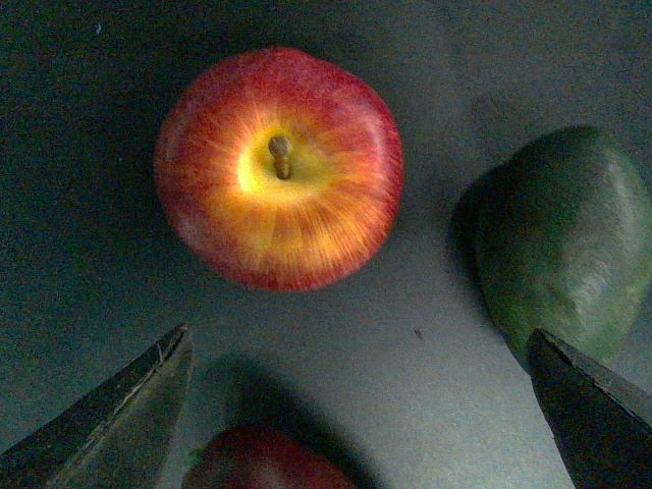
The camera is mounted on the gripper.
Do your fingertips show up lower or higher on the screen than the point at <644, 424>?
higher
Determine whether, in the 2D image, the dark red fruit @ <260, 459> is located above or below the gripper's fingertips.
below
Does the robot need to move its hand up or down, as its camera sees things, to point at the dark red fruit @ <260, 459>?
down
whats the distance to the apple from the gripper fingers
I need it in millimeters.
57
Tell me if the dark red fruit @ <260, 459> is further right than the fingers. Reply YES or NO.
NO
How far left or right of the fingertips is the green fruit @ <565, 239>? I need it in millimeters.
right: 69
